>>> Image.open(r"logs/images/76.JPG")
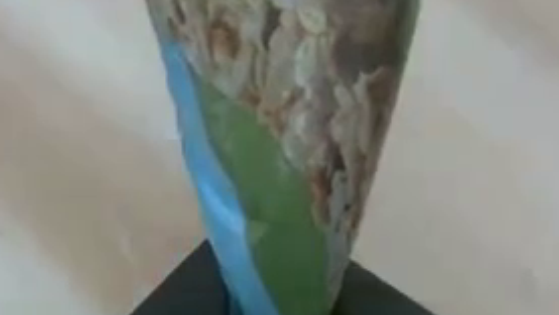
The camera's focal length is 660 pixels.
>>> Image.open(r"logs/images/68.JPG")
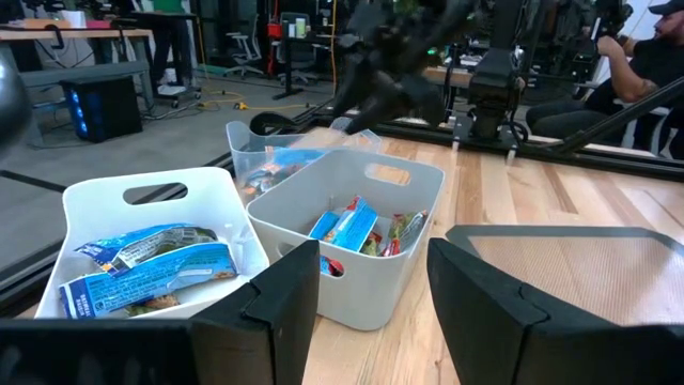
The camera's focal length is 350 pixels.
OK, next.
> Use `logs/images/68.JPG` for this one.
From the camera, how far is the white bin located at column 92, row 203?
Depth: 31.3 cm.
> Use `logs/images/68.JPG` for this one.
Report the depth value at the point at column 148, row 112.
Estimated at 343.2 cm.
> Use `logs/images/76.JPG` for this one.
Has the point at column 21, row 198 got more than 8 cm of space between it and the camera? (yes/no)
yes
